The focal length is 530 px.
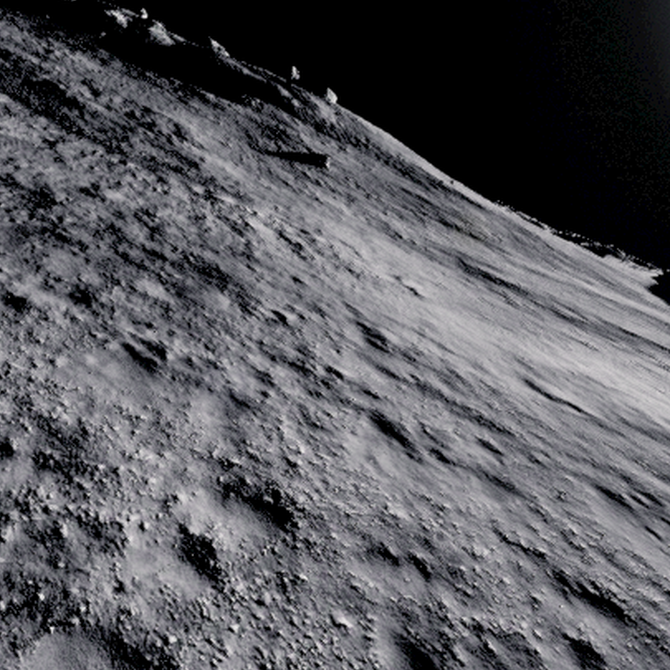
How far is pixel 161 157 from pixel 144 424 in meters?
23.6

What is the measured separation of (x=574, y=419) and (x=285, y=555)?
9229 mm

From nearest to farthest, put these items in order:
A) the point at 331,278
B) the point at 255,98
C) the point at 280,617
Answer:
the point at 280,617 < the point at 331,278 < the point at 255,98

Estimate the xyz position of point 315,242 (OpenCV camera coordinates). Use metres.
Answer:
(-0.77, -3.93, 21.96)

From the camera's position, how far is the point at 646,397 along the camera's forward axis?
16819 millimetres

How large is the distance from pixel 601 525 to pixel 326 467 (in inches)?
175

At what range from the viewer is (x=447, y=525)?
22.4ft

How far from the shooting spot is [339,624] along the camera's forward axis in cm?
499

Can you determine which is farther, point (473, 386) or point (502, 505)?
point (473, 386)

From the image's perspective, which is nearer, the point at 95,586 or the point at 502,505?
the point at 95,586

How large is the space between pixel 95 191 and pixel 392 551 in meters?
15.7

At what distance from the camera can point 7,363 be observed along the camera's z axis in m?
7.04

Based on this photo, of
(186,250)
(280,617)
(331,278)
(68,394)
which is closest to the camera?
(280,617)

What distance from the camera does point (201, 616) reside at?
181 inches

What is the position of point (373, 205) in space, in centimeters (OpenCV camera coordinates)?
(295, -977, 3898)

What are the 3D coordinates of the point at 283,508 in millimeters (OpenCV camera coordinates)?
(-548, 1916, 6122)

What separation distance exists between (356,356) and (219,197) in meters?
14.3

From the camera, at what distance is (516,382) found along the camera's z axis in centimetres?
1363

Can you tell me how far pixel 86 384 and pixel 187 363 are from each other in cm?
175

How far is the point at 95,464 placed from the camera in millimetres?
5827

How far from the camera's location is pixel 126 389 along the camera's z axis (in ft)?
24.1

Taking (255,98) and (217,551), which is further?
(255,98)

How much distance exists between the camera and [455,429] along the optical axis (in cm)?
963
